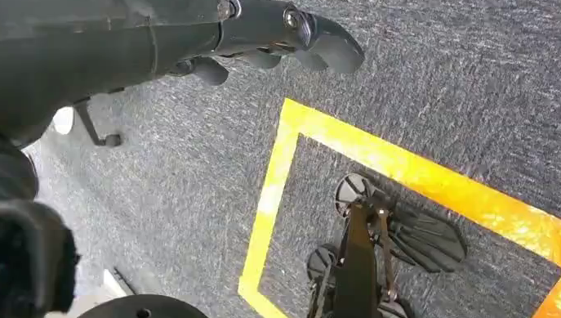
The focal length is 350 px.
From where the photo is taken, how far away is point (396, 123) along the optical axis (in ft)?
1.86

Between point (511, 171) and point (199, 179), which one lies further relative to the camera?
point (199, 179)

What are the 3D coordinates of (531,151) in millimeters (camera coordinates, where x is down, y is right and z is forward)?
(-10, 340, 481)

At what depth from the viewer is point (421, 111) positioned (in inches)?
21.40

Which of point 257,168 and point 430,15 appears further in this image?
point 257,168

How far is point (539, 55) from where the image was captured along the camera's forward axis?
0.46 m

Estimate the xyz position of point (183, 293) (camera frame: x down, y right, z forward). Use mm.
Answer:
(366, -266, 949)

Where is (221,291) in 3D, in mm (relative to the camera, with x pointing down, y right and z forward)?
(330, -147, 873)

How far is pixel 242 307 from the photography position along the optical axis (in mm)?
845

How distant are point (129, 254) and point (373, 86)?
875 mm

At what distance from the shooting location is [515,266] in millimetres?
517

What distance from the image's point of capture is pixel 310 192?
68.2 centimetres

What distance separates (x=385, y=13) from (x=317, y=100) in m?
0.18

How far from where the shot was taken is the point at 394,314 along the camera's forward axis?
618mm

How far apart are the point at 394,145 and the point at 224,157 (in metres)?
0.37

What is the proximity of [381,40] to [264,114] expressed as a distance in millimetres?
262

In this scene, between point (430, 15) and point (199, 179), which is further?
point (199, 179)

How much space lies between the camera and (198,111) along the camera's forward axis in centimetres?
79.3

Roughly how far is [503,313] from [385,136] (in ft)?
1.05

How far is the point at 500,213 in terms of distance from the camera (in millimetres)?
513

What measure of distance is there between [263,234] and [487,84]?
50.5 centimetres
